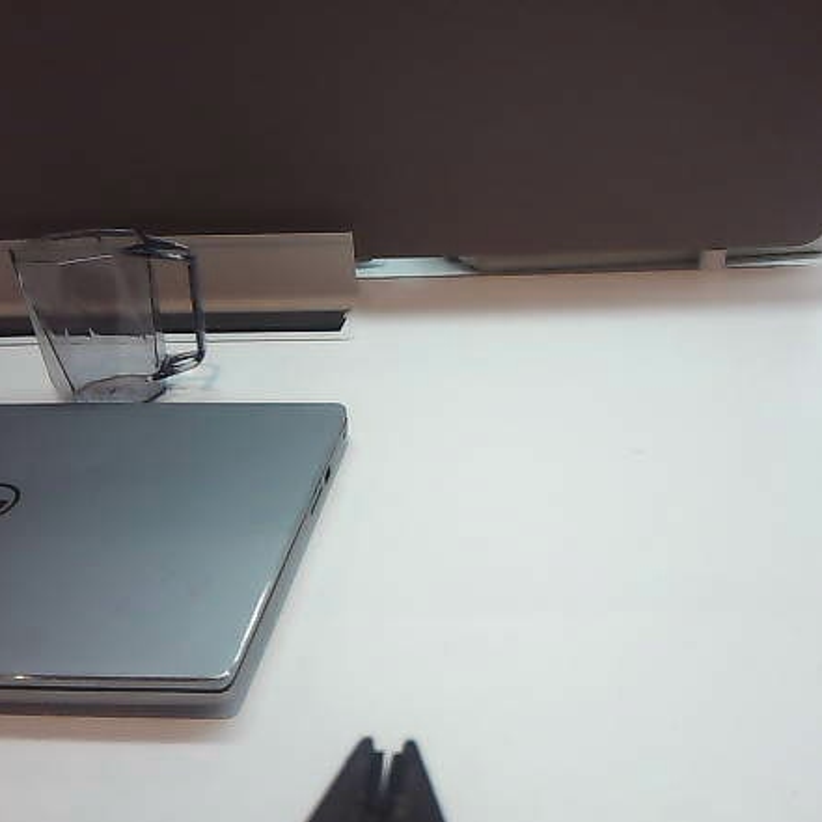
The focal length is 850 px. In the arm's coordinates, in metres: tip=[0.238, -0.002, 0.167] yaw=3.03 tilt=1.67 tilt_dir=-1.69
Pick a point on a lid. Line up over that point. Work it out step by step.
Lid: pixel (86, 541)
Going straight down, the gripper lands: below the image
Gap right in the image ≈ -0.172 m
Gap up in the image ≈ 0.254 m
Image right, in the arm's axes = (cos(yaw), sin(yaw)) = (cos(3.03), sin(3.03)) = (-0.994, 0.111)
Image up, in the arm's axes = (-sin(yaw), cos(yaw)) = (-0.111, -0.994)
Move = gap right × image right + gap up × image up = -0.172 × (-0.994, 0.111) + 0.254 × (-0.111, -0.994) = (0.143, -0.272) m
Target = tip + move = (0.238, -0.002) + (0.143, -0.272) = (0.381, -0.274) m
Distance to move = √(0.143² + (-0.272)²) = 0.307 m
Lined up already (within 0.02 m)? 0.307 ≥ 0.02, so no
